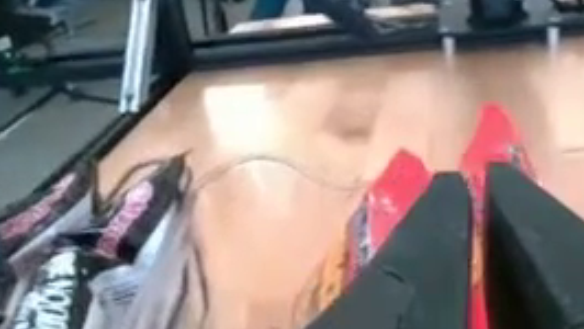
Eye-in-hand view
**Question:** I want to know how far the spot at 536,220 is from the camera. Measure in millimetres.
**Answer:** 84 millimetres.

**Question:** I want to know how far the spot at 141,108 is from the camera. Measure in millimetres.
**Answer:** 741 millimetres.

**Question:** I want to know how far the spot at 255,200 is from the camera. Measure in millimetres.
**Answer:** 516 millimetres.

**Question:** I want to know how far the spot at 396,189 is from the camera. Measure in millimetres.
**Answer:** 277 millimetres.

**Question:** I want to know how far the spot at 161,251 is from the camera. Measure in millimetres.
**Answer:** 280 millimetres.

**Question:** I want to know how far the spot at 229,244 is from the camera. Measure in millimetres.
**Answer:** 468 millimetres.

